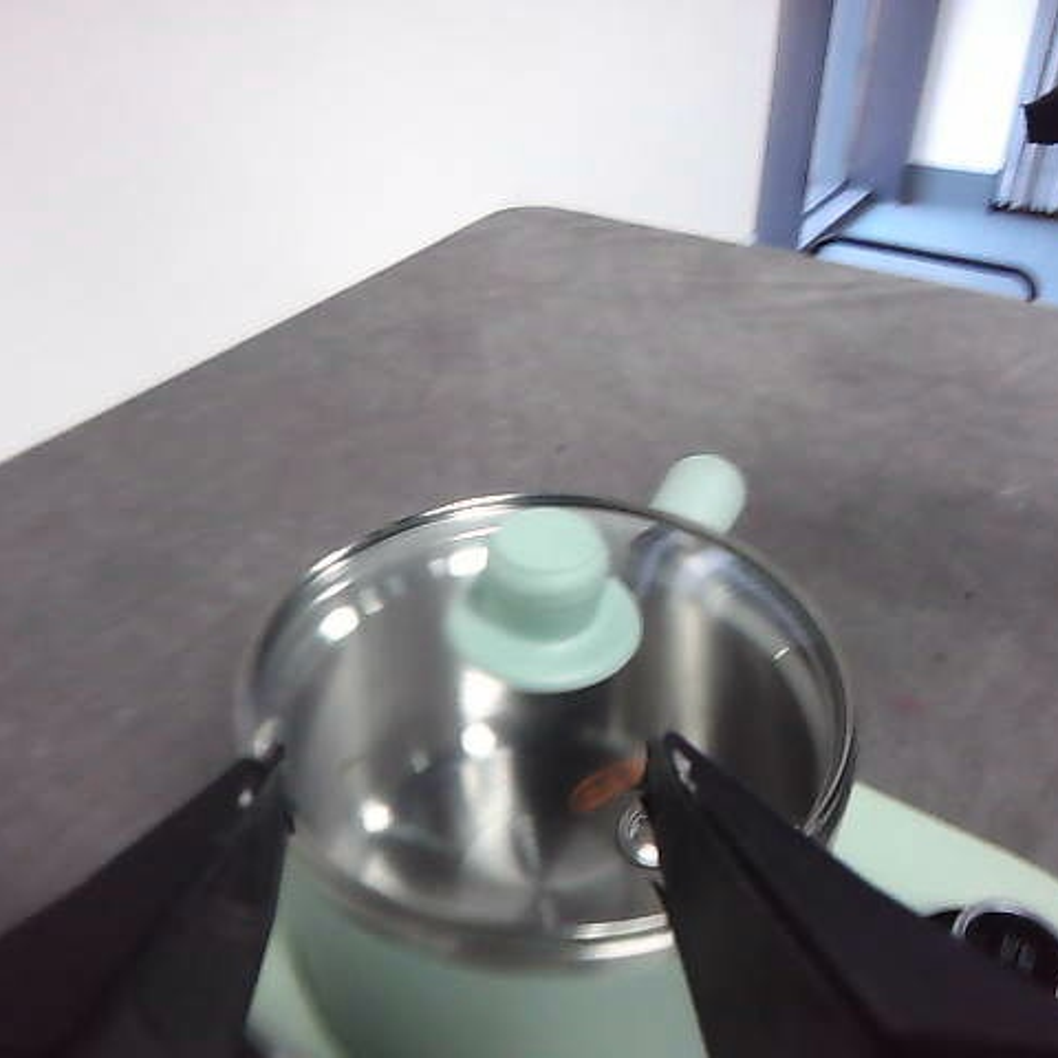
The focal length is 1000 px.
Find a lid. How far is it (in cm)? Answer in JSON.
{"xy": [657, 638], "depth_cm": 31.6}
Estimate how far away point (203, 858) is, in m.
0.093
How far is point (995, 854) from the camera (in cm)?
32.0
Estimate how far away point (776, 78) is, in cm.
139.8
